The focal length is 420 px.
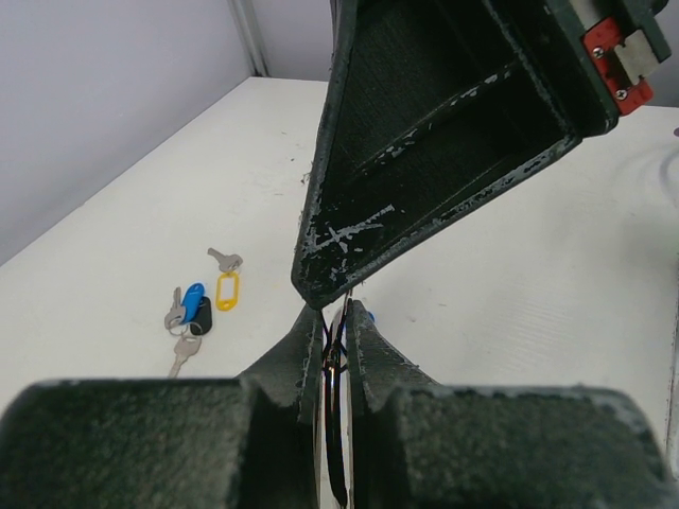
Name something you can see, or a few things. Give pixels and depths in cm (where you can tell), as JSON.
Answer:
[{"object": "keys", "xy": [175, 312], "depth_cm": 41.4}, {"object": "counter", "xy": [508, 318], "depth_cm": 34.5}, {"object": "keyring", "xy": [336, 374]}]

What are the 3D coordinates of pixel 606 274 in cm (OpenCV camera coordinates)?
(23.0, 1.3, 35.6)

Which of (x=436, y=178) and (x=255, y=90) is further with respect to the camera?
(x=255, y=90)

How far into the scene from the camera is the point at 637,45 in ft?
0.28

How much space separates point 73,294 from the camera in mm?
466

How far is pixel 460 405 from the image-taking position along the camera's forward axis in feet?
0.11

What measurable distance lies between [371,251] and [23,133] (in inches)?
24.38

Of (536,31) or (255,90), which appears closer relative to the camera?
(536,31)

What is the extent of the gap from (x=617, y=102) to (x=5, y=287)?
0.62m

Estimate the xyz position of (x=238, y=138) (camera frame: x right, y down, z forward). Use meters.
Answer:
(-0.157, -0.186, 0.642)

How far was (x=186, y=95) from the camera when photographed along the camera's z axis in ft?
2.39

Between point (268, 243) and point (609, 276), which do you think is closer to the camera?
point (609, 276)

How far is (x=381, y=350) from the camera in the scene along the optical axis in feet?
0.32

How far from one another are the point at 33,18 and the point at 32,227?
0.875 feet

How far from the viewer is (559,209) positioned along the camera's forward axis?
0.42 m

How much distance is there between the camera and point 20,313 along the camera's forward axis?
0.46m

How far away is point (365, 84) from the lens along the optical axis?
10.5 cm

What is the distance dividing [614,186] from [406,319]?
0.27m
